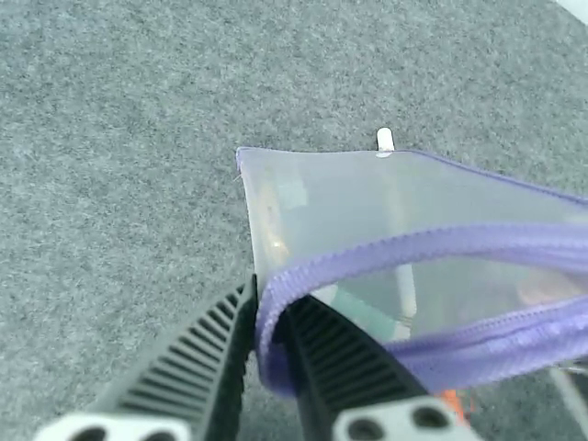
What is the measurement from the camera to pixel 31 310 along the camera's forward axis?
0.253 meters

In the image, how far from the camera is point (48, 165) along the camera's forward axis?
0.270 m

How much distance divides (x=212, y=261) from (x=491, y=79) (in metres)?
0.288

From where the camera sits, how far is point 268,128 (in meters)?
0.309

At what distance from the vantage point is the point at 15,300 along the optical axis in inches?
9.91

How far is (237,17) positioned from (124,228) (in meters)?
0.181

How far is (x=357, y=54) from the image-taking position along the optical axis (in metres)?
0.339

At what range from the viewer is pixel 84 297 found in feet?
0.856

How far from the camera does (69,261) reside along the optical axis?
26.3cm

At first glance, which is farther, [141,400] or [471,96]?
[471,96]

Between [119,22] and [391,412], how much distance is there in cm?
31.7

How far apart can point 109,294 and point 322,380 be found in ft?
0.707

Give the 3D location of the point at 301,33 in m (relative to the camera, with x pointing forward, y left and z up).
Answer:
(0.331, -0.008, 0.149)

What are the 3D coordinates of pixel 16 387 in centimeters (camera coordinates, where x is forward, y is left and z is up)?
(24.3, 16.2, -9.8)

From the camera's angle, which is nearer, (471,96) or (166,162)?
(166,162)

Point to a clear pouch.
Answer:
(367,211)

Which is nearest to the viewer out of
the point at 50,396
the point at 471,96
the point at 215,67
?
the point at 50,396

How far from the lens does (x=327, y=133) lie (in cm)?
32.0
